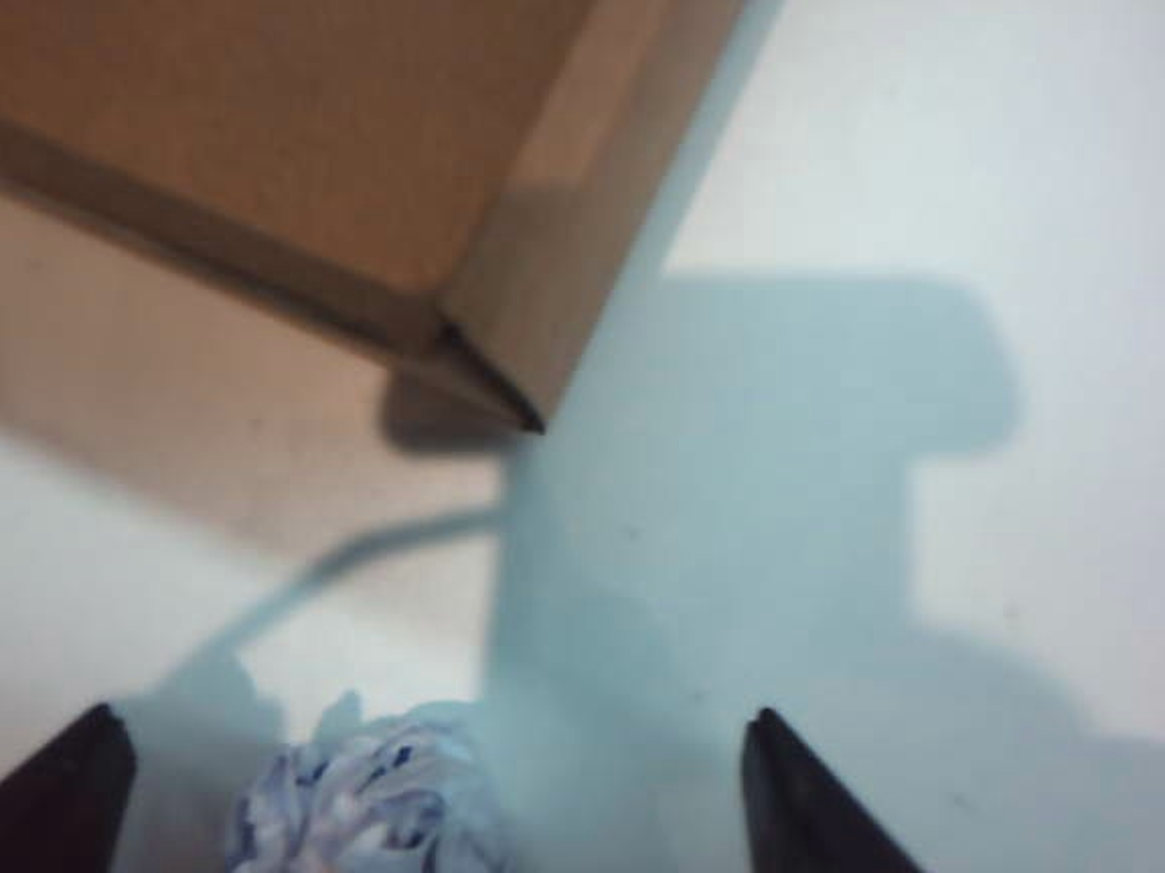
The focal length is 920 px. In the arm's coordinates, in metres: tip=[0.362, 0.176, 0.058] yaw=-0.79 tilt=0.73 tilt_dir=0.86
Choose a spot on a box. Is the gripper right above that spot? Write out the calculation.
Box: at (479, 335)
Where the gripper would land: (476, 701)
Gap right in the picture: about 0.008 m
Gap up in the picture: about 0.035 m
Picture right, in the arm's axes = (cos(yaw), sin(yaw)) = (cos(-0.79), sin(-0.79)) = (0.704, -0.710)
Picture up, in the arm's axes = (-sin(yaw), cos(yaw)) = (0.710, 0.704)
Move = gap right * picture right + gap up * picture up = 0.008 * (0.704, -0.710) + 0.035 * (0.710, 0.704) = (0.030, 0.019) m
Target = tip + move = (0.362, 0.176) + (0.030, 0.019) = (0.392, 0.195) m
Distance to move = sqrt(0.030^2 + 0.019^2) = 0.036 m
Lined up (within 0.02 m)? 0.036 >= 0.02, so no
